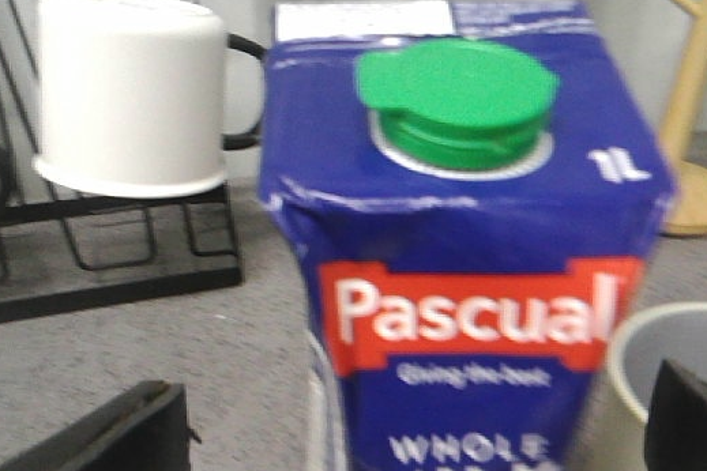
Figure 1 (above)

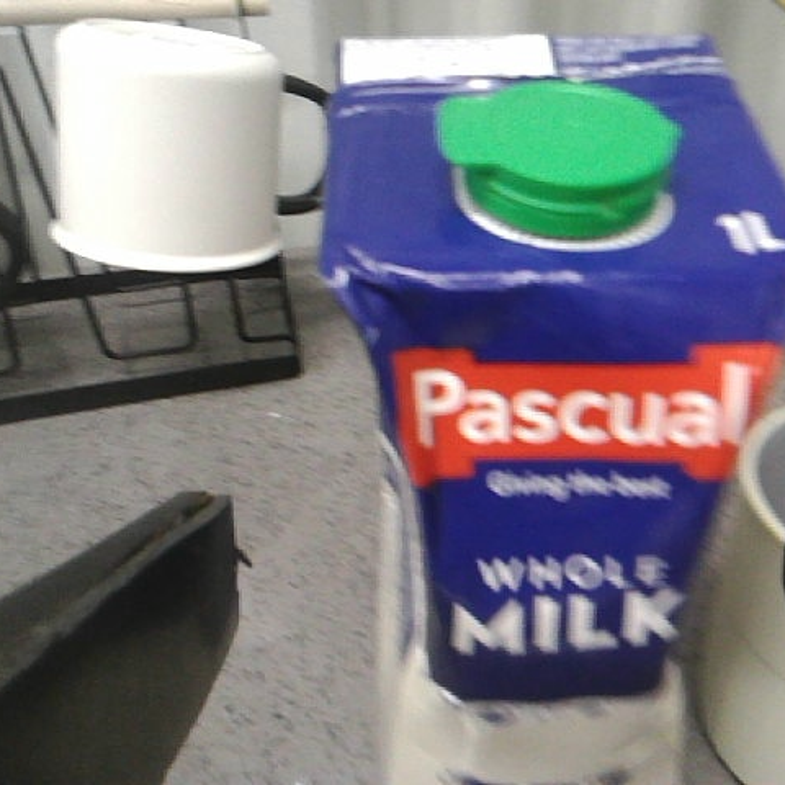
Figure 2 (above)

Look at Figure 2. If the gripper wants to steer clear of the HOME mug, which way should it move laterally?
right
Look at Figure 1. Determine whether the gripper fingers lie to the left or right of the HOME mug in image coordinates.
right
